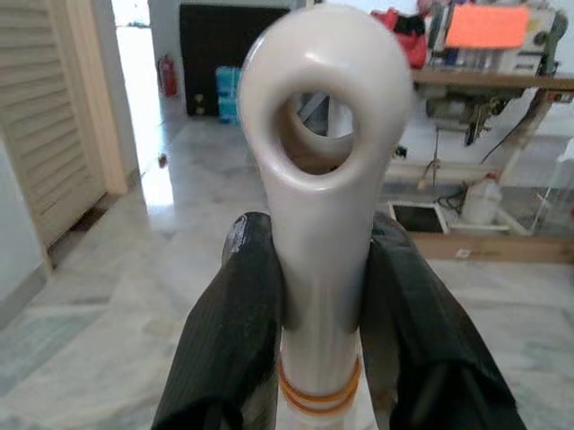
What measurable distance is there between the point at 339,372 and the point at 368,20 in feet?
0.29

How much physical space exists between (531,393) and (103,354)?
1.09m

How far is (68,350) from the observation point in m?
0.96

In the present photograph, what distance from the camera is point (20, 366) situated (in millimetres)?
916

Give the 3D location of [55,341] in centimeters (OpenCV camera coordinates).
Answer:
(-62.8, 34.4, 98.4)

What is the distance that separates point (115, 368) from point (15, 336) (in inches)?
12.36

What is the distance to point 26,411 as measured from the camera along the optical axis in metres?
0.83

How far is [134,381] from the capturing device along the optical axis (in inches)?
35.31

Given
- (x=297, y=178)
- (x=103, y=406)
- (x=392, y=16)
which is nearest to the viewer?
(x=297, y=178)

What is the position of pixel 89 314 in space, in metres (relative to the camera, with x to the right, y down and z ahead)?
(-0.588, 0.298, 1.078)

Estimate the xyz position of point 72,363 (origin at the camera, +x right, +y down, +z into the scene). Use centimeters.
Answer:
(-55.1, 38.1, 93.1)

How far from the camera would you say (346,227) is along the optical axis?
7.0cm

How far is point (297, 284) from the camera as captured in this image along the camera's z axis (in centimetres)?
7.7

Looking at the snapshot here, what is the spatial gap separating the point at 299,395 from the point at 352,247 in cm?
5.0

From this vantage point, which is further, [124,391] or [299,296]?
[124,391]

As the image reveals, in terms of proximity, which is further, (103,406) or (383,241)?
(103,406)

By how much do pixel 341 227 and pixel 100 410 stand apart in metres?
0.99

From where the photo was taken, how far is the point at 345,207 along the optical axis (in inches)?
2.63

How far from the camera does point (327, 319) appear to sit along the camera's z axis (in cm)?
8.2

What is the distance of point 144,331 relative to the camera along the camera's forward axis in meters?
1.04

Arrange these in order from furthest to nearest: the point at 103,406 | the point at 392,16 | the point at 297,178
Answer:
the point at 392,16 → the point at 103,406 → the point at 297,178

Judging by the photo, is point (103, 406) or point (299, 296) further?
point (103, 406)
